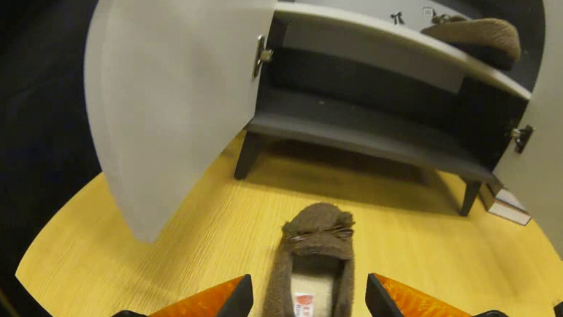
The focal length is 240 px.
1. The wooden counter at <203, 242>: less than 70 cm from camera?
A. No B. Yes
B.
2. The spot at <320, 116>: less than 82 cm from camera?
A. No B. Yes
B.
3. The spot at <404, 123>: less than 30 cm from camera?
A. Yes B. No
B.
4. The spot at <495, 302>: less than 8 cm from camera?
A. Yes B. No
B.
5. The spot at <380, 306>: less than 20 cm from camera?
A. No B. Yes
B.
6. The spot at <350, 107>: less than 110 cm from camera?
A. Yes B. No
A.
